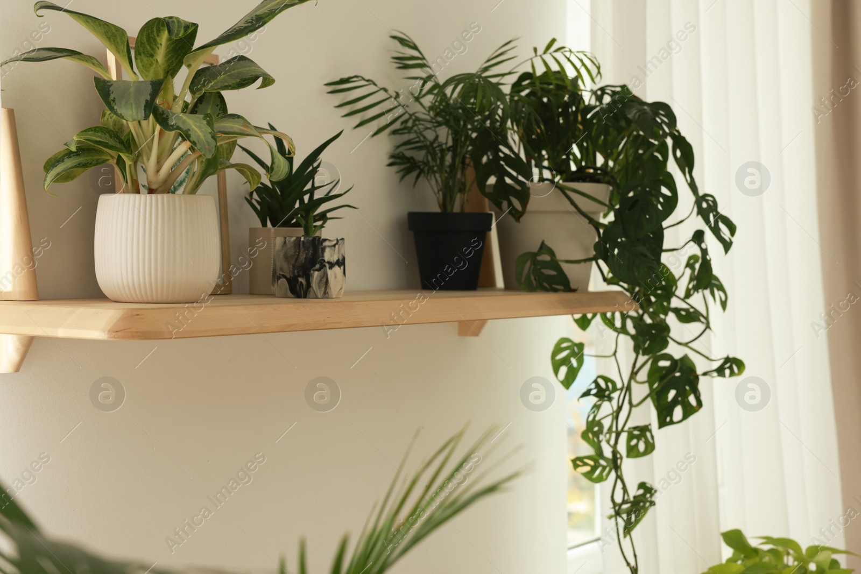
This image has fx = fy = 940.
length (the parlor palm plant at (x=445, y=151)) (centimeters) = 37.7
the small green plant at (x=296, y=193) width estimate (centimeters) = 13.3
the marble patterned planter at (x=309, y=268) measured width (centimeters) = 8.3
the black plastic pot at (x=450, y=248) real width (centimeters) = 10.9
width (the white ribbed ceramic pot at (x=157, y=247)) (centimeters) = 12.7
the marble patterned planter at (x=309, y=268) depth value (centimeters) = 106.7
